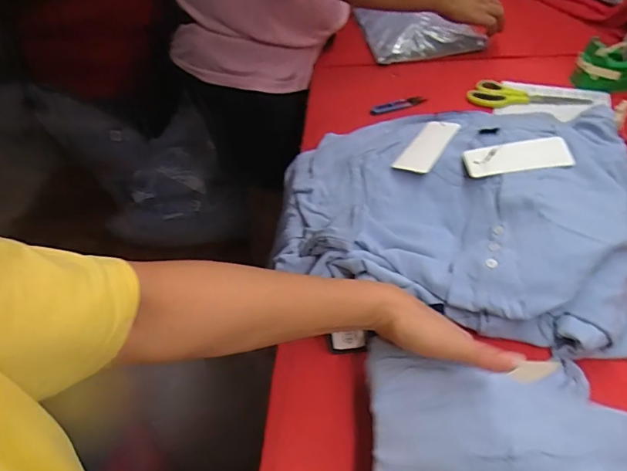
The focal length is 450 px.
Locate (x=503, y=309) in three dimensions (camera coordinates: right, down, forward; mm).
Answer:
(188, 73, 442)

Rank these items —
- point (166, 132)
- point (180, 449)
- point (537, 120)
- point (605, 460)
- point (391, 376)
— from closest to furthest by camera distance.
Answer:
point (605, 460)
point (391, 376)
point (537, 120)
point (180, 449)
point (166, 132)

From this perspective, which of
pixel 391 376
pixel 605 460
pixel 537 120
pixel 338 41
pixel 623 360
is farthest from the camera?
pixel 338 41

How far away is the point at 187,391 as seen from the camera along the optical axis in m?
1.08

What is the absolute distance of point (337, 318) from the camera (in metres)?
0.37

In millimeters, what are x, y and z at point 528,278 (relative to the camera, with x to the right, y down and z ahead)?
(215, 43, 444)

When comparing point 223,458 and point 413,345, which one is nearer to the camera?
point 413,345

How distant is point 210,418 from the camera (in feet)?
3.45

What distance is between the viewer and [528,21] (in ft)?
3.39

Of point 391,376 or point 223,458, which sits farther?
point 223,458

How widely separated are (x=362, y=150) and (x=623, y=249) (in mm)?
327

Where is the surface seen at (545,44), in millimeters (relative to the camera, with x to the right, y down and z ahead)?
(513, -421, 983)

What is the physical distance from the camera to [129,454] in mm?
1030

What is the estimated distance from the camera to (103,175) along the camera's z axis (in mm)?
1479

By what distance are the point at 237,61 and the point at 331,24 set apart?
0.20 meters

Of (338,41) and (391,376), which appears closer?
(391,376)

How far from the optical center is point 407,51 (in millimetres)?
862

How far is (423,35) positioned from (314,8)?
245mm

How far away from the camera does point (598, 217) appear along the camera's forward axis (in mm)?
459

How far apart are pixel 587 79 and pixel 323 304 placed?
0.67 metres

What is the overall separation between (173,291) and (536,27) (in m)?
1.05

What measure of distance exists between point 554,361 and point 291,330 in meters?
0.27

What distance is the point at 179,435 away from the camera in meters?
1.05
